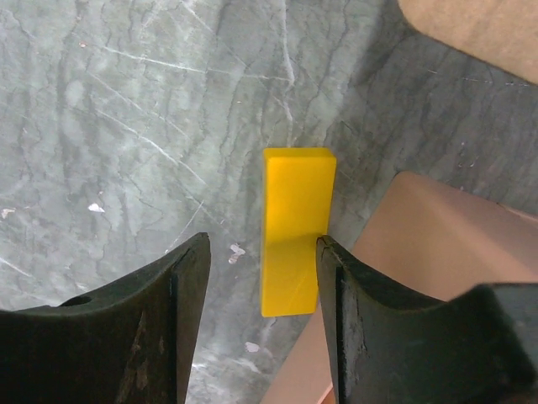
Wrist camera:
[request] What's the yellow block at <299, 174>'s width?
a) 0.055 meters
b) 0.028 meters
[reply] b)
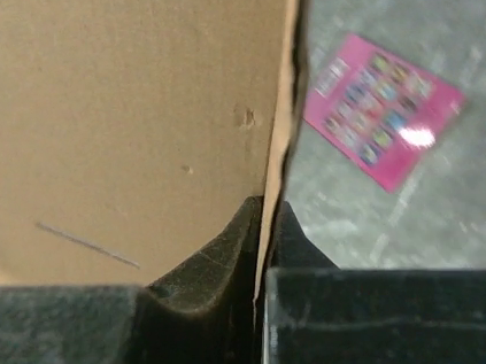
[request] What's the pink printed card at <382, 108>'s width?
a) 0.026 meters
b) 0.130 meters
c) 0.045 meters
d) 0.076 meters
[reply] b)
